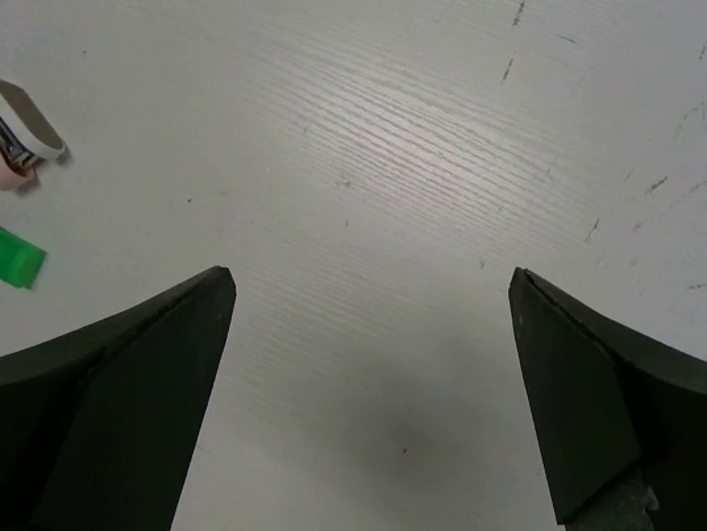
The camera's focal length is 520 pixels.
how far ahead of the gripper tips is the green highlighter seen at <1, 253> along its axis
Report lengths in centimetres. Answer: about 9.4 centimetres
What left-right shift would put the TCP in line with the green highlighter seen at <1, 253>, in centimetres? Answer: 22.7 centimetres to the left
